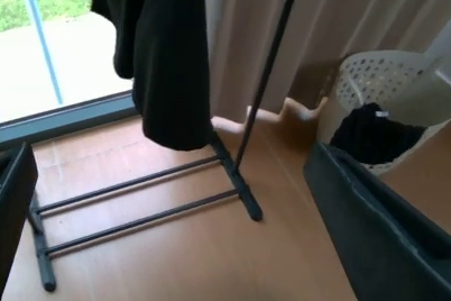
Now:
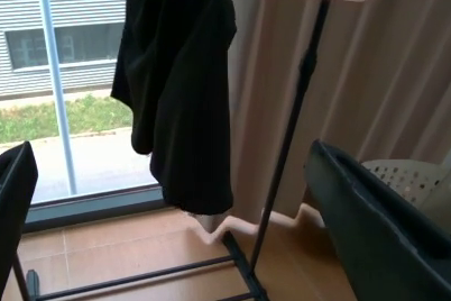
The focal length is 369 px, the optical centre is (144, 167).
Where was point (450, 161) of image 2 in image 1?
[437, 44]
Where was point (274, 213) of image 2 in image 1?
[260, 111]
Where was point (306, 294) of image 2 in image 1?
[286, 186]
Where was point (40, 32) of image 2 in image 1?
out of view
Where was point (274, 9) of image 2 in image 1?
out of view
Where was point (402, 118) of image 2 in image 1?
[397, 5]
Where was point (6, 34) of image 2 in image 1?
out of view
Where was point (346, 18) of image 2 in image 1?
out of view
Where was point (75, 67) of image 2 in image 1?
out of view
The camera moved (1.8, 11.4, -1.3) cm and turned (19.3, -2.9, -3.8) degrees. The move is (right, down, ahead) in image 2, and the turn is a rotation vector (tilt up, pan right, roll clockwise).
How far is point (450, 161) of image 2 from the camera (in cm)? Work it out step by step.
In image 1: (437, 44)
Lens distortion: too large to triangulate
Estimated depth ≈ 154.2 cm
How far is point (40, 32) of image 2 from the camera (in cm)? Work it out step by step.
In image 1: out of view, so can't triangulate
Estimated depth ≈ 112.1 cm
